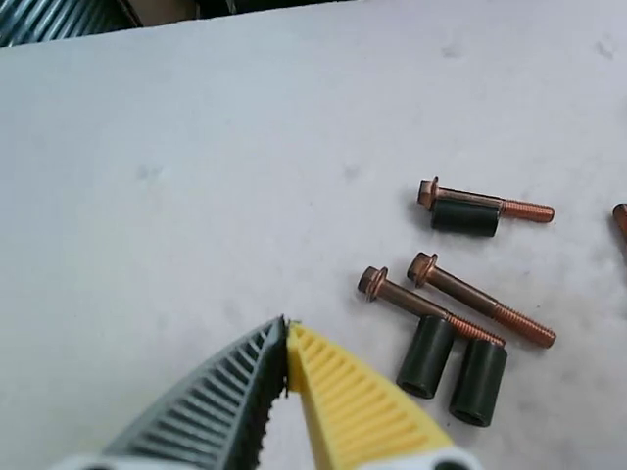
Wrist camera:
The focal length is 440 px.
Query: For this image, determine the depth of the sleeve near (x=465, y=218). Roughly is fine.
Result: The camera is 0.24 meters from the sleeve near (x=465, y=218).
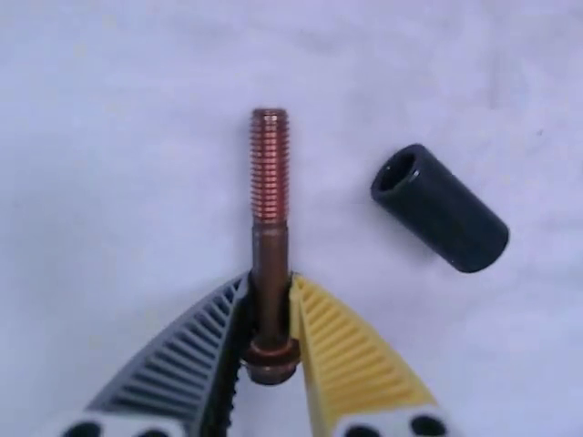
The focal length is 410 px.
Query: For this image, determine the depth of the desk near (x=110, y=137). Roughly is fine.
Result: The camera is 0.11 meters from the desk near (x=110, y=137).
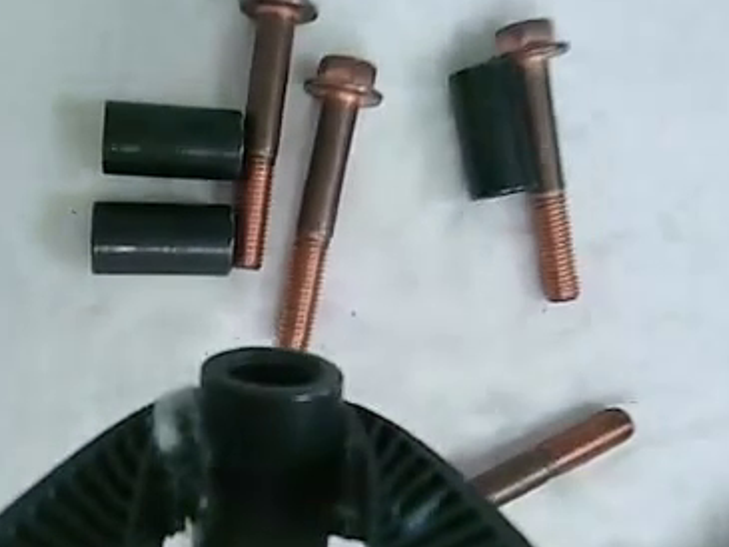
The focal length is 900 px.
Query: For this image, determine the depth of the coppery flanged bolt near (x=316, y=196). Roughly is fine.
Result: The camera is 0.22 meters from the coppery flanged bolt near (x=316, y=196).
